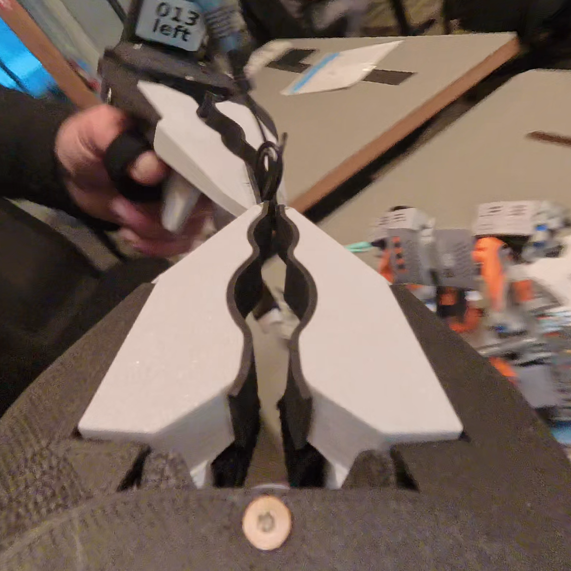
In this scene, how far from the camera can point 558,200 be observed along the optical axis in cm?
54.2

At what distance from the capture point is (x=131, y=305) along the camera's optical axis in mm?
88

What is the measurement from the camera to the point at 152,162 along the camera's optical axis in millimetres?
188

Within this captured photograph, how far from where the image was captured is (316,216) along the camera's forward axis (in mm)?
794

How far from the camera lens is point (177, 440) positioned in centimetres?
6.7

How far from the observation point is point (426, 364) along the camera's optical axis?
7.8cm

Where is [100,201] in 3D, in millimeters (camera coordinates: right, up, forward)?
(-128, 59, 267)

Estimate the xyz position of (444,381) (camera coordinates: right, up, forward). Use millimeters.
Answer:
(28, -16, 75)

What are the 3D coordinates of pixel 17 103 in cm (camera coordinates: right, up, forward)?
(-20.7, 14.2, 28.9)

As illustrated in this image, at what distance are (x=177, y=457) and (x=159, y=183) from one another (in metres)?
0.17

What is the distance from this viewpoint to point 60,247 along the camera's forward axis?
1495 mm

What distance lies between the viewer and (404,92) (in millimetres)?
782

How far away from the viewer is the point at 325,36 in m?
2.93
